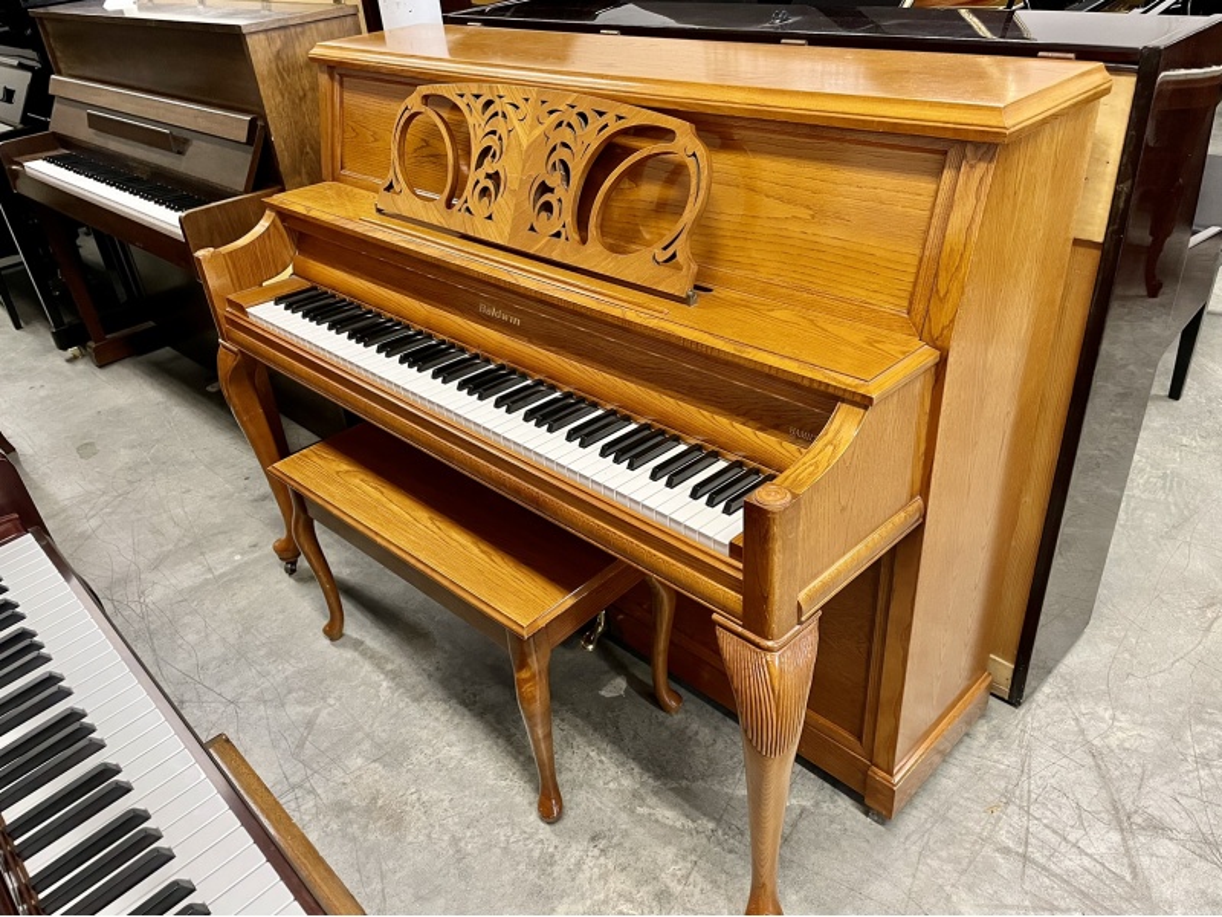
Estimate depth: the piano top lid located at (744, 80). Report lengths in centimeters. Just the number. 223
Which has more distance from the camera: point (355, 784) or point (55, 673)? point (355, 784)
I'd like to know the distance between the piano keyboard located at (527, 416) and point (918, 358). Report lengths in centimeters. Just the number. 76
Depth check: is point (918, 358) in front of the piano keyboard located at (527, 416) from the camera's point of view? yes
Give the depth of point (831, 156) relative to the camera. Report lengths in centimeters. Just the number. 211
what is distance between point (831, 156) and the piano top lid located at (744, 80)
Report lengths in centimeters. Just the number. 24
